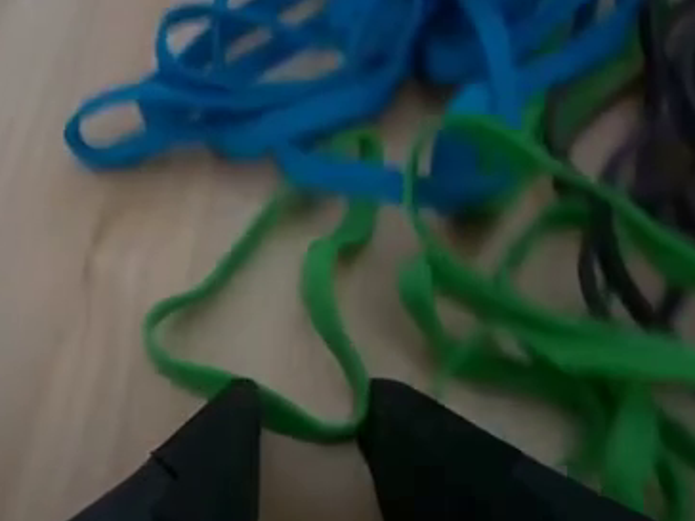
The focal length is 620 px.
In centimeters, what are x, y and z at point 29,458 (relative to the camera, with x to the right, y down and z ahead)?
(-5.4, 3.4, 9.8)

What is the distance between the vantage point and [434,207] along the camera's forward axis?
0.385ft

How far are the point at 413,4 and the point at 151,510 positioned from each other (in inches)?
4.08

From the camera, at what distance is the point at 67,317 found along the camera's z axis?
10.9 cm

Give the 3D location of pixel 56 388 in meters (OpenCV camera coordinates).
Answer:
(-0.052, 0.023, 0.103)

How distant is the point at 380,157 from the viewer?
0.400 ft

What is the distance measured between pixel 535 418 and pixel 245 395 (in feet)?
0.158

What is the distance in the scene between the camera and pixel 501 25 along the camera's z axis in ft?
0.393

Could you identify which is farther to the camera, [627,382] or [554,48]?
[554,48]

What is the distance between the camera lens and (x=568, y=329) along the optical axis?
104 mm

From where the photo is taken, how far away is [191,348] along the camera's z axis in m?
0.108

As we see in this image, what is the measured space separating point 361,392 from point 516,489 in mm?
40

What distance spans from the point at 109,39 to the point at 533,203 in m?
0.099

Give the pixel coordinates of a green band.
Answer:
(325, 306)

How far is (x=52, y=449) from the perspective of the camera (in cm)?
9.9

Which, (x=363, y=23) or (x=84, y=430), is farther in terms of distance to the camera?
(x=363, y=23)

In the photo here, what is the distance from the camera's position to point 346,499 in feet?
0.324
